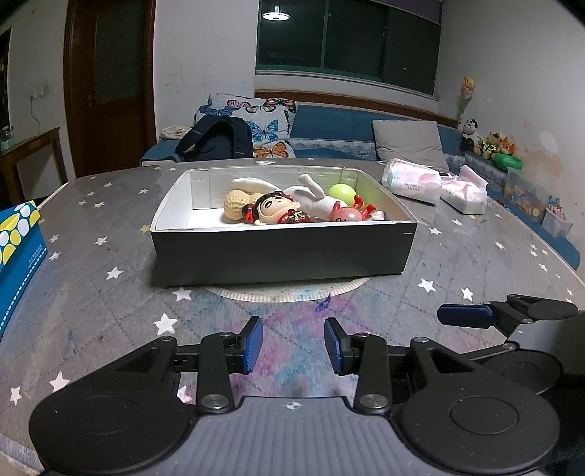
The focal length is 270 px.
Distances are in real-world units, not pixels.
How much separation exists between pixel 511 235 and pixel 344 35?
2.76 metres

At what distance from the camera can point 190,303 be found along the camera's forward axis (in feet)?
0.85

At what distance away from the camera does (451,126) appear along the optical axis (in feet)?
7.59

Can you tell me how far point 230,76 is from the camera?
1.66 m

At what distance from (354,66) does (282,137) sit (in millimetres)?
1555

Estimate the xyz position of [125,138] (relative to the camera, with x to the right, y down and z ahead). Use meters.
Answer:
(-1.476, -1.036, 1.876)

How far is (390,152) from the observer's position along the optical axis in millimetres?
1892

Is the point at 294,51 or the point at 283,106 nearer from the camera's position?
the point at 283,106

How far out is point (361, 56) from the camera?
2.23 meters

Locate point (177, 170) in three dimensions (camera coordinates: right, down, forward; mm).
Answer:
(-283, -211, 591)

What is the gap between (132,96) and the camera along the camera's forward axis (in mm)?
1673

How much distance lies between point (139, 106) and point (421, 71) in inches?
116.53

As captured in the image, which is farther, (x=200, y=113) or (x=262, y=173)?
(x=200, y=113)

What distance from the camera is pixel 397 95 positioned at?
234.4 centimetres

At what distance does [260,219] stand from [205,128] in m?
1.07

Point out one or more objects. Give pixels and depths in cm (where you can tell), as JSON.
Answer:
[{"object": "white plush", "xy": [311, 196], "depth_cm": 37.0}, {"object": "green ball", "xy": [342, 192], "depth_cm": 39.5}, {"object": "peanut toy", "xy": [236, 207], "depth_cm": 36.9}, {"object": "starred table", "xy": [110, 293], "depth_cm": 25.8}, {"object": "red toy", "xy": [349, 215]}, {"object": "doll", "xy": [274, 212], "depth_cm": 32.9}]

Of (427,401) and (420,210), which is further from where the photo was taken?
(420,210)

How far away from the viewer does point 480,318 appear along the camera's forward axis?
0.18 meters
